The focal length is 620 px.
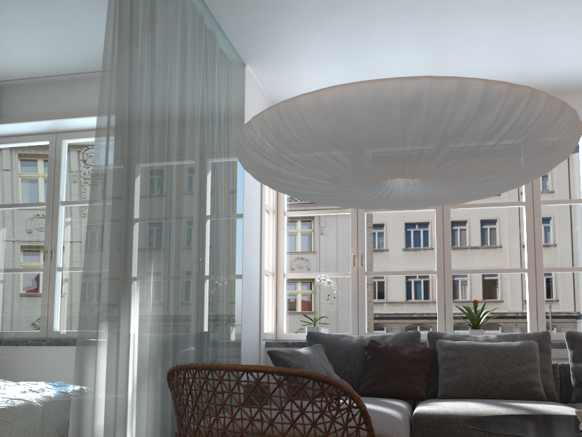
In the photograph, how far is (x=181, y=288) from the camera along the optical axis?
3232 mm

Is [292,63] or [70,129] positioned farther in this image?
[292,63]

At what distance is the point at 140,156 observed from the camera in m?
2.87

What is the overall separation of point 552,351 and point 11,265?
371cm

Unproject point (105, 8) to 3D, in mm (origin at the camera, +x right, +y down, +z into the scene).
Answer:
(-757, -855, 2645)

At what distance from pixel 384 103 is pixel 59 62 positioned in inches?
45.8

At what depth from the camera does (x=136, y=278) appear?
9.02ft

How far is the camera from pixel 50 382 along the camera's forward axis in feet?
6.83

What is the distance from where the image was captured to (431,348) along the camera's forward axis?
4.23m

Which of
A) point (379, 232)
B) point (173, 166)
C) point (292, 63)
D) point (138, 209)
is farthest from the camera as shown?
point (379, 232)

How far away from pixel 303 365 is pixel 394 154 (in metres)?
2.05

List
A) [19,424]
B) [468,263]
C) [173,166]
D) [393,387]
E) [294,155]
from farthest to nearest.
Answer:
[468,263] > [393,387] > [173,166] > [294,155] > [19,424]

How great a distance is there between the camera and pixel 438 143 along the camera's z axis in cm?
224

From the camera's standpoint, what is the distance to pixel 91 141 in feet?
8.06

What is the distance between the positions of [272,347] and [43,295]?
2873 millimetres

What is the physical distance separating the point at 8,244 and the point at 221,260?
6.54ft

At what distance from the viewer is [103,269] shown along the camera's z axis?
2.48 m

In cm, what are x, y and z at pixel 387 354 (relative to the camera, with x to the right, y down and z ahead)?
(66, 92, 411)

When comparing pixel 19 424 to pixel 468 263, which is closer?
pixel 19 424

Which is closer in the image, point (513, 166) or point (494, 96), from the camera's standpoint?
point (494, 96)

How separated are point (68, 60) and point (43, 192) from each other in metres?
0.53

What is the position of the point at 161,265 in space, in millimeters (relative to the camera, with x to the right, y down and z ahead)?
(-629, 227, 3015)

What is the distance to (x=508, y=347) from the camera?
397 cm
